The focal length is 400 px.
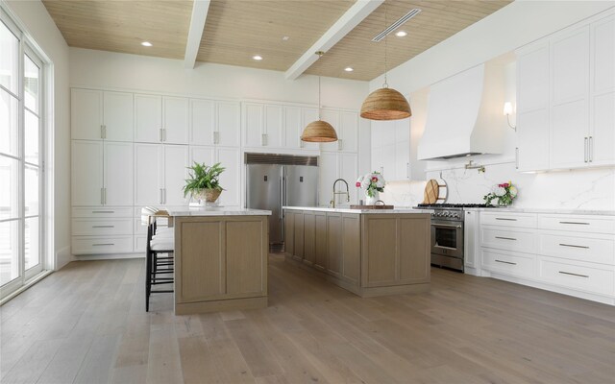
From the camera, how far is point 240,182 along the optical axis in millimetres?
6703

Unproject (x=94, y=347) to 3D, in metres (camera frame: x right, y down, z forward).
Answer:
(-1.31, 0.96, 2.45)

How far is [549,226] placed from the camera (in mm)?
3982

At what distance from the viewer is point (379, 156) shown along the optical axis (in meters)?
7.40

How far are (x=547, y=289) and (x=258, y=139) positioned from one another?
15.5 ft

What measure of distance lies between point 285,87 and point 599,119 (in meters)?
4.77

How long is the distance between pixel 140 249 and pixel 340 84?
14.9 feet

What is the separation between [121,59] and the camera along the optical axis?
6.16 metres

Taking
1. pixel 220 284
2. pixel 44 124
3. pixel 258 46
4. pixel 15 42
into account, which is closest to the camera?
pixel 220 284

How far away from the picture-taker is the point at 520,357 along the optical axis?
7.56ft

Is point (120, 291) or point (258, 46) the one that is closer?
point (120, 291)

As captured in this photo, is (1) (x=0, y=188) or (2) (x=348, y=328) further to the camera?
(1) (x=0, y=188)

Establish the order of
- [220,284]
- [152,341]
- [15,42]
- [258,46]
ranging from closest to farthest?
[152,341] < [220,284] < [15,42] < [258,46]

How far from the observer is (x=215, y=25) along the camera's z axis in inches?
203

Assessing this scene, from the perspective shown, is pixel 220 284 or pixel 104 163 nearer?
pixel 220 284

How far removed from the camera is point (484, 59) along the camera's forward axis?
5039mm

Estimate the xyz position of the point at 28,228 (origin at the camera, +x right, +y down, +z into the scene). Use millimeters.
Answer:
(-3021, 400, 4297)

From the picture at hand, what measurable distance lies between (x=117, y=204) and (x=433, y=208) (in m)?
4.68

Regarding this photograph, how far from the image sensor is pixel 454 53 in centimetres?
557

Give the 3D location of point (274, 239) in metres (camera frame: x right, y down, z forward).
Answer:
(-0.58, 0.83, 6.91)

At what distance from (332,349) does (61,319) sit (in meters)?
2.11

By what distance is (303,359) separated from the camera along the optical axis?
2.29m

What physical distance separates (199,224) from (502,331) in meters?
2.38
